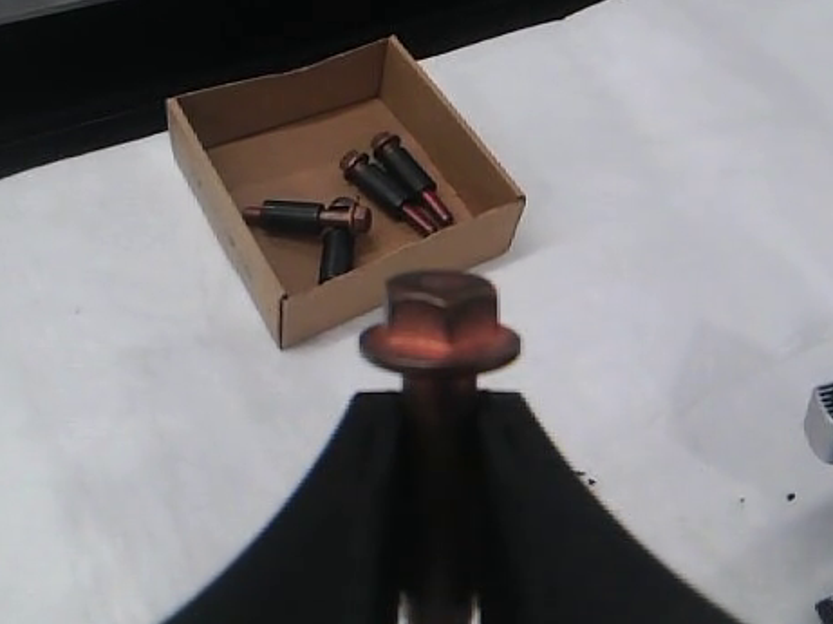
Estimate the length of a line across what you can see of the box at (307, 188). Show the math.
Actual size ≈ 15.5 cm
Opposite edges: (215, 229), (463, 121)
Size in pixels = √((463 - 215)² + (229 - 121)²) = 270 px
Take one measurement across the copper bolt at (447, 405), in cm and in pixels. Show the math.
Actual size ≈ 4.1 cm
Opposite edges: (430, 272), (474, 604)
Size in pixels = √((474 - 430)² + (604 - 272)²) = 335 px
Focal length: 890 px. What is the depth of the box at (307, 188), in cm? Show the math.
Depth = focal length · actual size / size in pixels = 890 · 15.5 / 270 = 51.1 cm
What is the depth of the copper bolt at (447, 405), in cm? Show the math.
Depth = focal length · actual size / size in pixels = 890 · 4.1 / 335 = 10.9 cm
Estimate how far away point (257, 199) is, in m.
0.528
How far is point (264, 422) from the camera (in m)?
0.443
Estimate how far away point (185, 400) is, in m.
0.445
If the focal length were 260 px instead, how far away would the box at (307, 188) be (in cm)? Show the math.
Depth = focal length · actual size / size in pixels = 260 · 15.5 / 270 = 14.9 cm
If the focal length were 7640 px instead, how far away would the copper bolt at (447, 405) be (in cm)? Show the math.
Depth = focal length · actual size / size in pixels = 7640 · 4.1 / 335 = 93.5 cm
